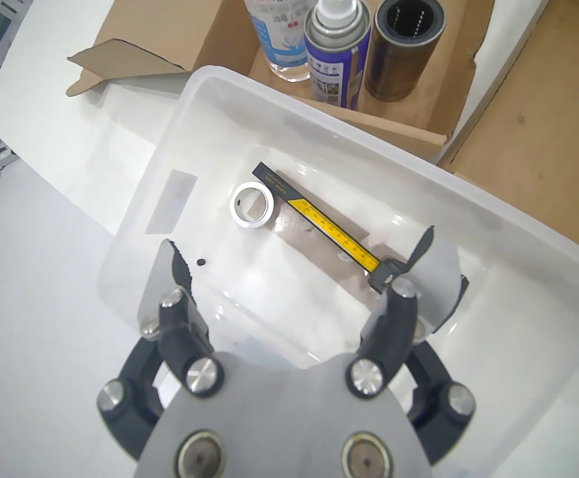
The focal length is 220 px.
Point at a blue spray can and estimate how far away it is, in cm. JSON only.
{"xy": [336, 27], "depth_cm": 12.4}
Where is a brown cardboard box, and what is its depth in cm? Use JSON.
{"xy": [143, 37], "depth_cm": 22.4}
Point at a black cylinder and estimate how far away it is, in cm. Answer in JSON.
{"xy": [407, 29], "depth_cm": 16.3}
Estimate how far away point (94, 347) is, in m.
0.289
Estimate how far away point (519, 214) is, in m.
0.109
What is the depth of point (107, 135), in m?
0.286
